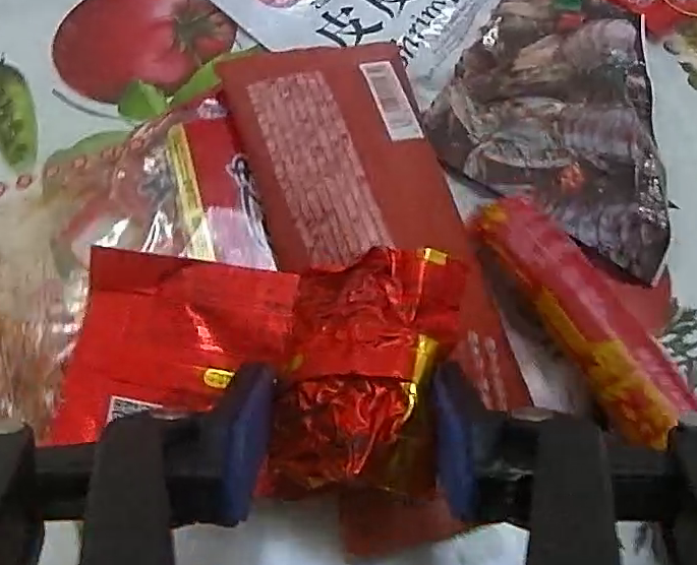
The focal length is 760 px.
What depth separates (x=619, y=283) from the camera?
212 millimetres

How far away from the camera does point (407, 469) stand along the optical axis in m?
0.14

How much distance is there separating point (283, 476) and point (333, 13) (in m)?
0.18

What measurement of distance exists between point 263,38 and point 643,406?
0.17 meters

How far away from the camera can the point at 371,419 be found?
13.8cm

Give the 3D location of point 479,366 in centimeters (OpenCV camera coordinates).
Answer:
(3.3, 2.1, 18.8)

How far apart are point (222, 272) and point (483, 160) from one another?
0.10 m

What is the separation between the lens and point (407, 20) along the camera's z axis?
0.25 m

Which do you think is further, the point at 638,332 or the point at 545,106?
the point at 545,106

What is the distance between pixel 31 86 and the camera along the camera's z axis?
0.24 metres

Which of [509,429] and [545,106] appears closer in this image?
[509,429]

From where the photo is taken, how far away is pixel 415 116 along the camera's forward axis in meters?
0.22

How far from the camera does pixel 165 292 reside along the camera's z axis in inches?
6.70

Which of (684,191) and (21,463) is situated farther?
(684,191)

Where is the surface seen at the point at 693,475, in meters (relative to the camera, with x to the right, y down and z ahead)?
(0.043, 0.025, 0.086)

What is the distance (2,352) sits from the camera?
18.6 centimetres

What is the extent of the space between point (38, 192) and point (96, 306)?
0.192 feet
